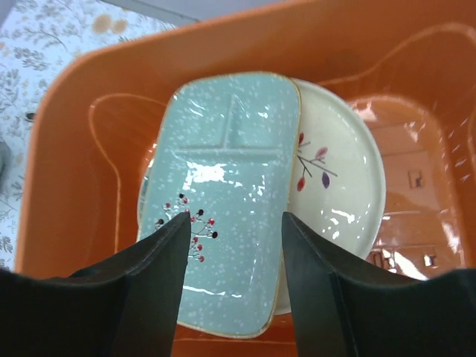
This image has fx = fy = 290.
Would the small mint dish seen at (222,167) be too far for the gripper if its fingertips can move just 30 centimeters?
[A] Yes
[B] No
[B]
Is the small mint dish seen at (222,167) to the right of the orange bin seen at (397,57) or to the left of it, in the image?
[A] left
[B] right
[A]
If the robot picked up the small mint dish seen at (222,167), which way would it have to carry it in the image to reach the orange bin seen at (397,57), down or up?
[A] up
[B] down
[A]
